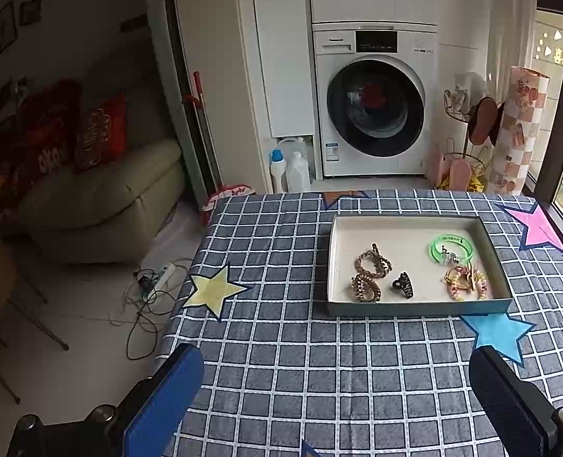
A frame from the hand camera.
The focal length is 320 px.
The spot at x=407, y=24 — depth (mm)? No need to be exact.
1156 mm
The spot at x=163, y=409 — depth (mm)? No need to be exact.
83 mm
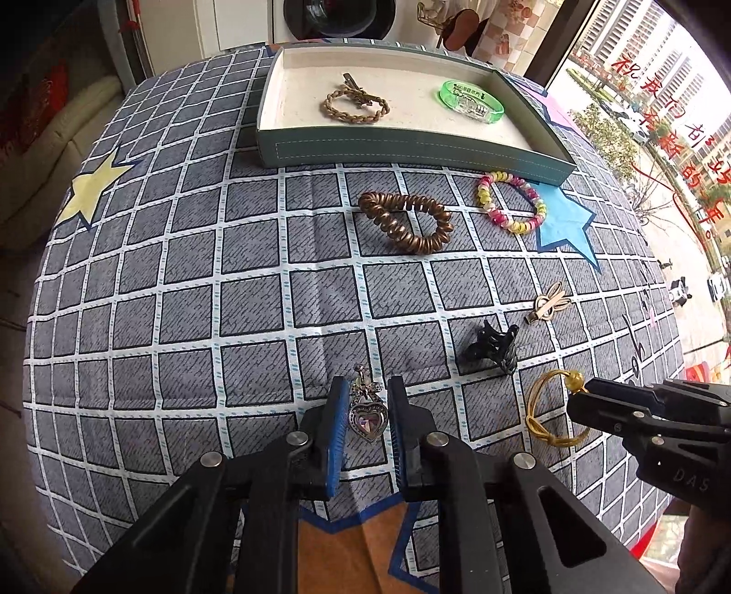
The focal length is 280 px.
The spot at x=435, y=121 — depth (mm)? No need to be exact.
218 mm
The spot at x=196, y=437 — depth (mm)? No need to be exact.
119 mm
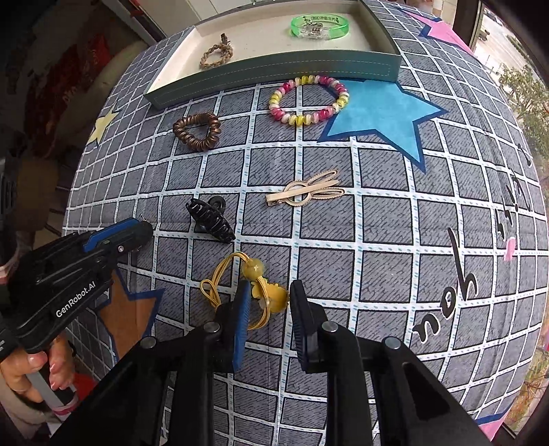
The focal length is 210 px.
The spot at x=312, y=404 — depth (mm)? No need to be exact.
118 mm
The spot at x=228, y=73 — depth (mm)? No need to be exact.
162 mm
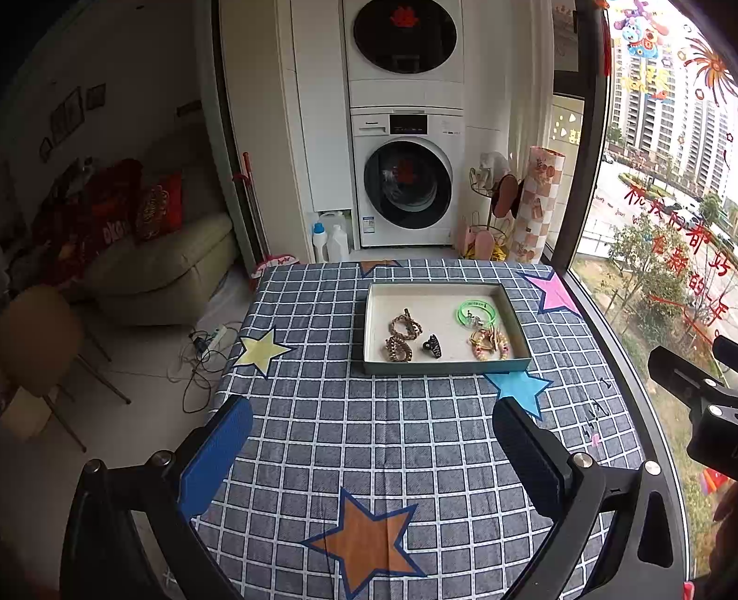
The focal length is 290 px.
The spot at x=533, y=109 — depth (mm)? No need to be exact.
1002 mm
The spot at x=191, y=345 — depth (mm)? No need to be exact.
1250 mm
